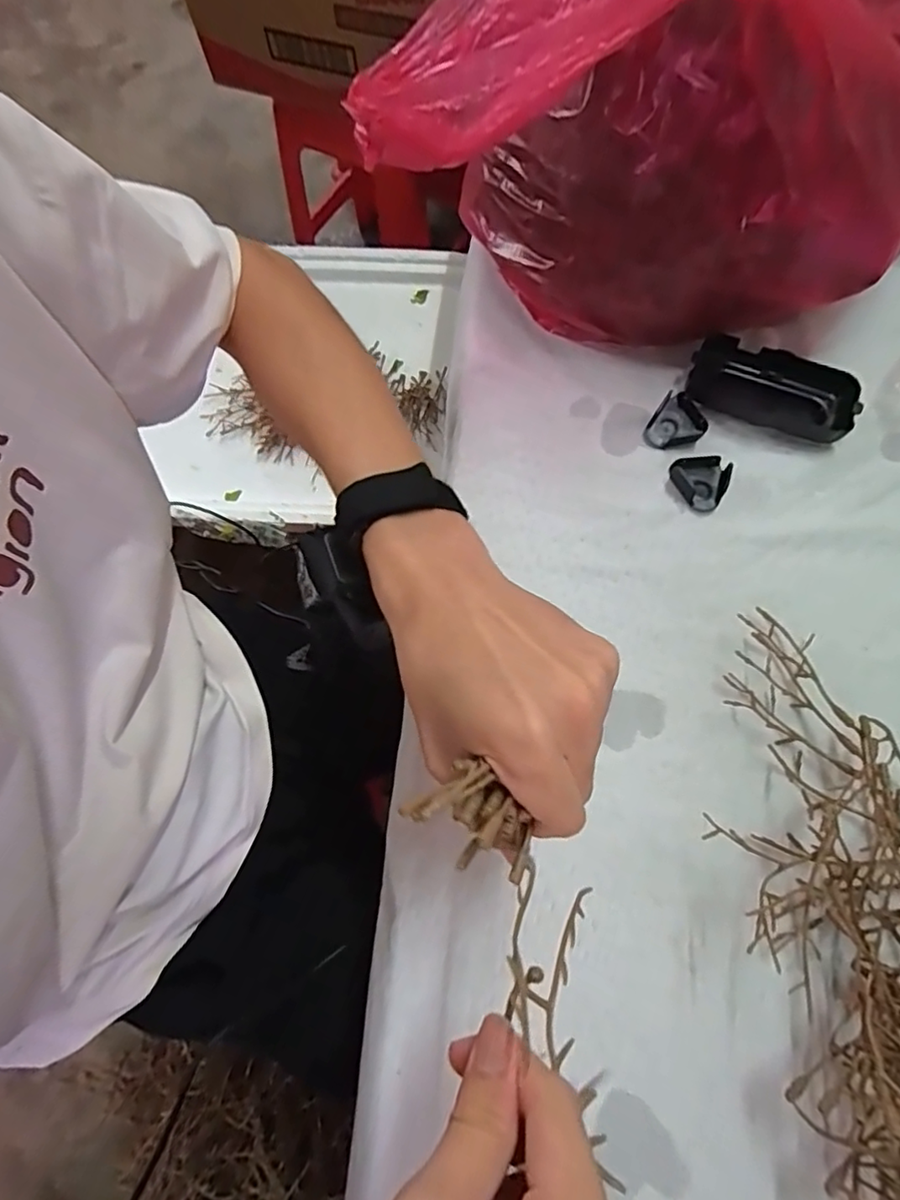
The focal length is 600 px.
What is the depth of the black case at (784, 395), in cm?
42.2
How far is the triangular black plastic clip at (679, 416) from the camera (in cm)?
42.1
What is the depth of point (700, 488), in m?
0.401
